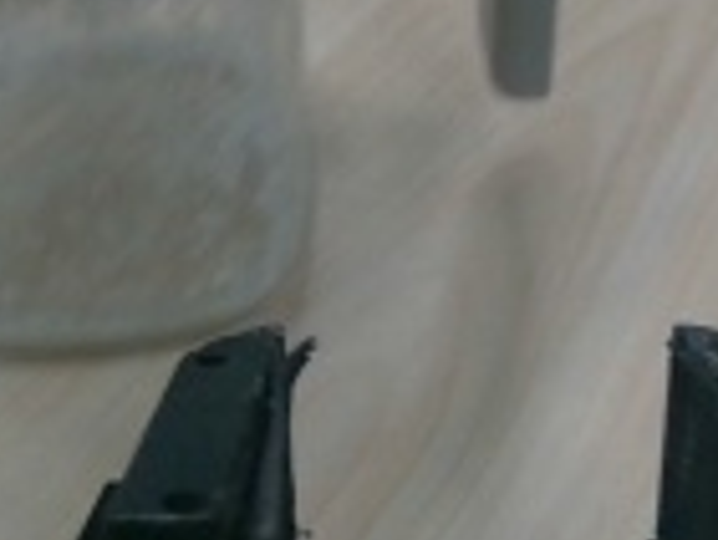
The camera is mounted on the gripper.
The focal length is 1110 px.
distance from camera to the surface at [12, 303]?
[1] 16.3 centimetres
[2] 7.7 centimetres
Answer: [1]
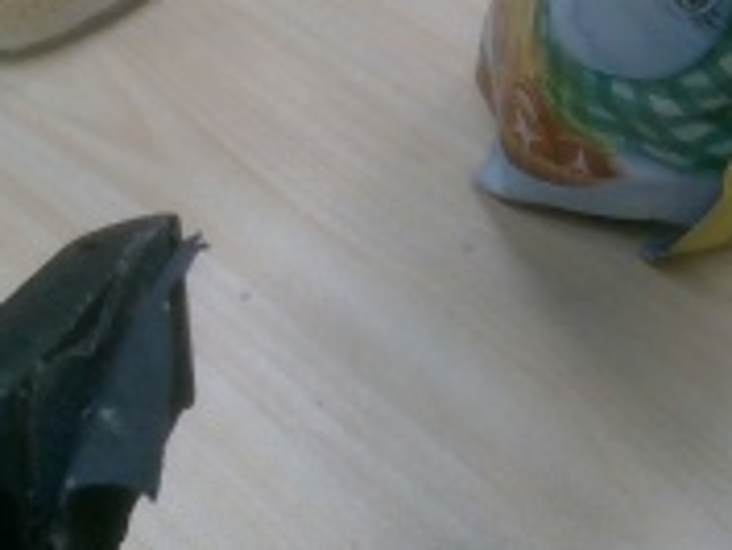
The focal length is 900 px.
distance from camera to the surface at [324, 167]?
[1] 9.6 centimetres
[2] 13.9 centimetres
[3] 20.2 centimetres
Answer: [3]
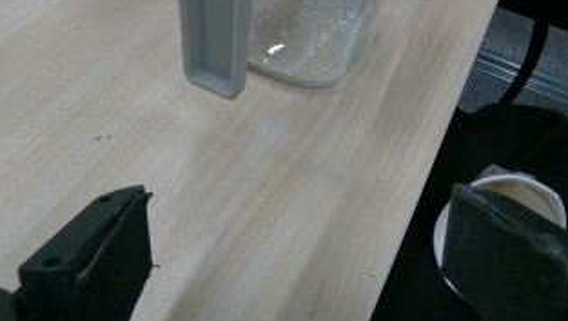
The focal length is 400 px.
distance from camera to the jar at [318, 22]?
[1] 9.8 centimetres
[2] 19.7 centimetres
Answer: [2]
